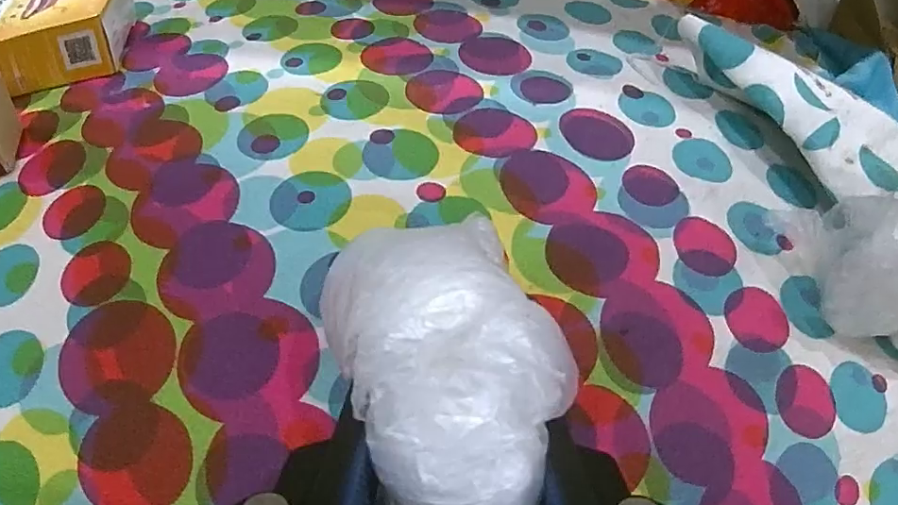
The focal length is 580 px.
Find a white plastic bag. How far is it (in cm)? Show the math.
Pixel: (457, 366)
Endpoints: (366, 426), (570, 352)
Apparent span = √((570 - 366)² + (426 - 352)²) = 217 px
Physical span ≈ 3.8 cm
Depth = focal length · physical span / apparent span = 580 · 3.8 / 217 = 10.2 cm
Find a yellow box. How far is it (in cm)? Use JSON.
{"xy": [59, 34], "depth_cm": 18.4}
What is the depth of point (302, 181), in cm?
17.6
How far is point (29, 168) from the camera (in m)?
0.17
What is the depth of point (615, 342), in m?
0.15
